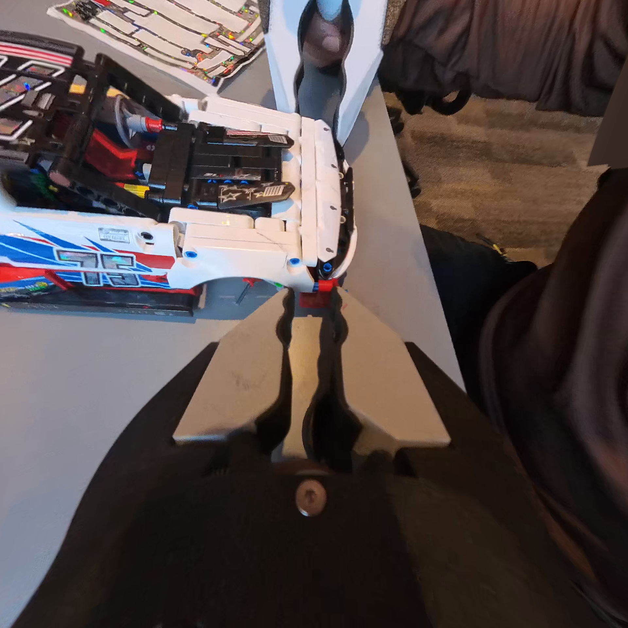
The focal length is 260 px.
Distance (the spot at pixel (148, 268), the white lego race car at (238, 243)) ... 0.044m
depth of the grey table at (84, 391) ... 0.137m
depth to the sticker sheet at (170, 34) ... 0.240m
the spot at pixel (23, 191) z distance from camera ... 0.110m
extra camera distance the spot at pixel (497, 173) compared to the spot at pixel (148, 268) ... 1.205m
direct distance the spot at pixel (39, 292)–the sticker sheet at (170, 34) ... 0.267m
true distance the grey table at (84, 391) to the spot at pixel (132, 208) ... 0.098m
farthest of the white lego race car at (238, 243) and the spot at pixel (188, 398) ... The white lego race car at (238, 243)
